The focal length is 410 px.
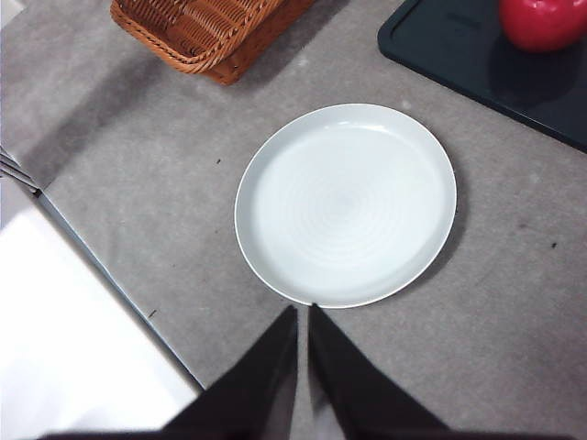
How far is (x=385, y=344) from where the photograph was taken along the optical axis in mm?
307

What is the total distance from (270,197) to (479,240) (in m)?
0.18

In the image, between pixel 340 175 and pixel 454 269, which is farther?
pixel 340 175

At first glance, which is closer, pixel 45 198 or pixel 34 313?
pixel 34 313

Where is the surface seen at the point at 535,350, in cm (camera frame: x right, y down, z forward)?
(15.7, 8.9, 27.9)

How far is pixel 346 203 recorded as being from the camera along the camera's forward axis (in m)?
0.35

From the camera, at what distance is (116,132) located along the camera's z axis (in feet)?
1.56

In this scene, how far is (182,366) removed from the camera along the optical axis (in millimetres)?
348

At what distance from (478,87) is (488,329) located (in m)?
0.20

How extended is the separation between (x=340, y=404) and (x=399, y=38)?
0.40m

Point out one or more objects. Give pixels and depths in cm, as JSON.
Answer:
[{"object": "plate", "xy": [346, 204], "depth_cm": 35.5}, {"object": "tray", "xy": [459, 55], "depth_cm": 37.9}]

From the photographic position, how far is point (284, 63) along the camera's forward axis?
0.44 metres

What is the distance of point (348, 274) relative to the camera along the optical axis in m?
0.33

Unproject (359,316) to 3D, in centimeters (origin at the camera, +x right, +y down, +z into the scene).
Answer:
(4.5, 7.6, 32.0)

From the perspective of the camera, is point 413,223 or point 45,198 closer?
point 413,223

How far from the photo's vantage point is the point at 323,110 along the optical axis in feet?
1.25

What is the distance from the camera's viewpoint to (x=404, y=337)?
30.5cm

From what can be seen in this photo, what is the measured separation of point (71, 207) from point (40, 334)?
133 millimetres
